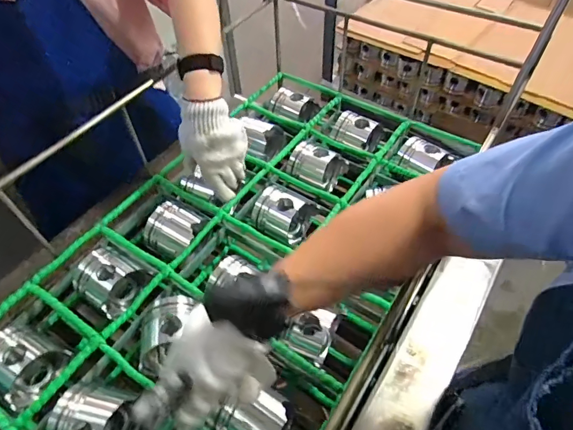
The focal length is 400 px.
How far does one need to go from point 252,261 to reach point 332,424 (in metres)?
0.416

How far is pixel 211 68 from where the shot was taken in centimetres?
59.0

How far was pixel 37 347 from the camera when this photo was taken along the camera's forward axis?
1.846ft

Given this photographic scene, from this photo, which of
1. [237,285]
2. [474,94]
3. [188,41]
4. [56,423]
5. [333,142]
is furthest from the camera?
[474,94]

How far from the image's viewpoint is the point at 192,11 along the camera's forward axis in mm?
623

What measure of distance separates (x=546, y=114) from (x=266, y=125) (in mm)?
1033

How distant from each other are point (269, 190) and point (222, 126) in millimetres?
161

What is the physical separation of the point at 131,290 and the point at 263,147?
37.4 centimetres

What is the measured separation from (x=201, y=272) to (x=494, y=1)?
1625 mm

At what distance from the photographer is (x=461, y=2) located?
5.447ft

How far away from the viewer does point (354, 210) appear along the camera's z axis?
14.87 inches

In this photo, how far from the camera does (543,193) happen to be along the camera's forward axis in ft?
0.853

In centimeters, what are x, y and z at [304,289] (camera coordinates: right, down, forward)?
(1.5, 6.3, 33.8)

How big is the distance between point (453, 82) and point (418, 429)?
1.249 metres

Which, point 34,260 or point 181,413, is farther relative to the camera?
point 34,260

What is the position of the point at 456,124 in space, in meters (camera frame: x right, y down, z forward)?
(0.595, -0.315, 1.401)

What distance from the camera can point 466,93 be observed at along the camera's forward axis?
1.436m

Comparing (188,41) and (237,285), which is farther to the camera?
(188,41)

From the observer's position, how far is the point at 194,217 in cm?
68.4

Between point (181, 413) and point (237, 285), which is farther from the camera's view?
point (181, 413)

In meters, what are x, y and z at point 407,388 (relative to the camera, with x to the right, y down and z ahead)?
(0.165, 0.237, 0.548)

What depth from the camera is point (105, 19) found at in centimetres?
62.8

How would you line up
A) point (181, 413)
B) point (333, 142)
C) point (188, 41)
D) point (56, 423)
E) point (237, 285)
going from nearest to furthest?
point (237, 285) < point (181, 413) < point (56, 423) < point (188, 41) < point (333, 142)
